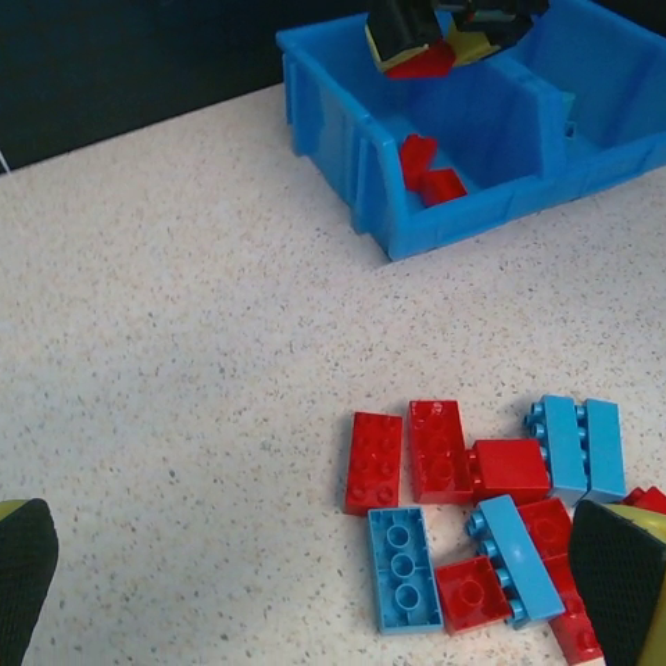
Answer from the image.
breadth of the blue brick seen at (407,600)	0.032 m
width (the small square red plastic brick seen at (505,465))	0.044 m
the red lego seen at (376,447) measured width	0.031 m
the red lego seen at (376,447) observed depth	0.343 m
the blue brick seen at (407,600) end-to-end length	0.065 m
